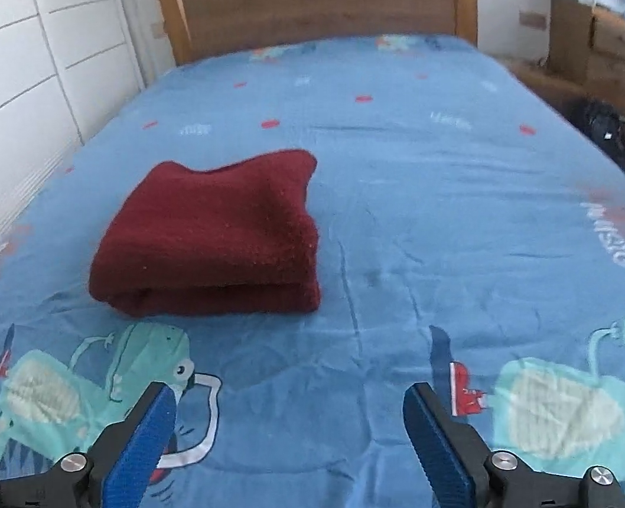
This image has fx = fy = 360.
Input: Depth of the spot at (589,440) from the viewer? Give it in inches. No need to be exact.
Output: ~8 in
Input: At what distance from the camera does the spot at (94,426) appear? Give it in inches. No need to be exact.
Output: ~11 in
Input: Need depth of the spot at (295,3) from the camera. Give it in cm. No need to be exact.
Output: ~146 cm
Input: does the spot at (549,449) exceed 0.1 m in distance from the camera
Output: yes
